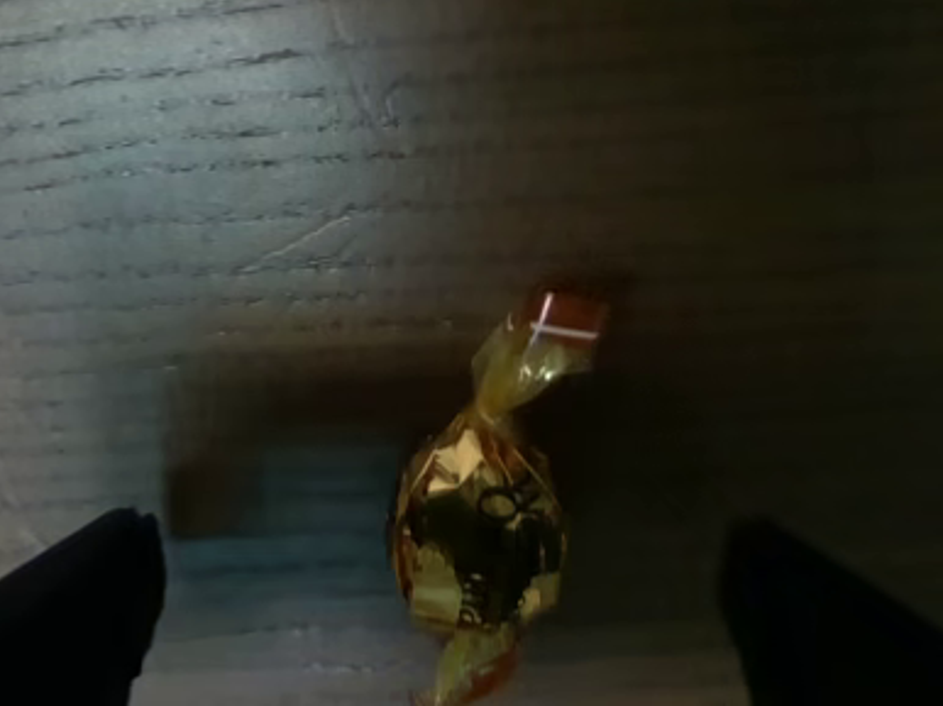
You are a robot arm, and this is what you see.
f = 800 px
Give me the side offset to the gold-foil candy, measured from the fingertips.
Right 0.3cm
